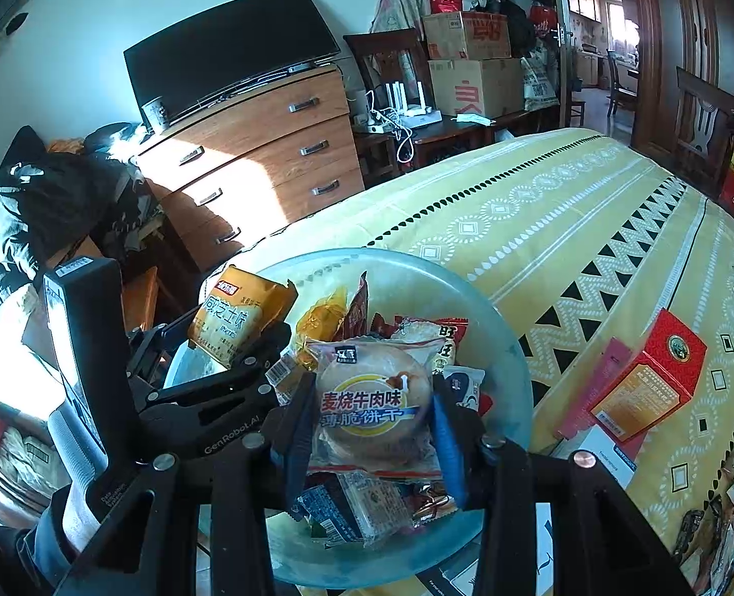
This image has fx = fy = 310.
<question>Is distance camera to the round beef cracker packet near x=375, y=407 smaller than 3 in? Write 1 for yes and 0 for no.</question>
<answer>0</answer>
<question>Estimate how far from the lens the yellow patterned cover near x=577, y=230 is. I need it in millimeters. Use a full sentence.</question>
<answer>Relative to the camera, the yellow patterned cover near x=577, y=230 sits at a depth of 496 mm.</answer>
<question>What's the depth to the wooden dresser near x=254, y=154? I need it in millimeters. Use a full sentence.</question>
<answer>The wooden dresser near x=254, y=154 lies at roughly 965 mm from the camera.</answer>
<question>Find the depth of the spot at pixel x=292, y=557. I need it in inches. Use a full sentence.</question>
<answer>The camera is separated from the spot at pixel x=292, y=557 by 7.2 in.</answer>
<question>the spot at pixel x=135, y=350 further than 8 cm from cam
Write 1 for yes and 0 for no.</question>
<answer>1</answer>
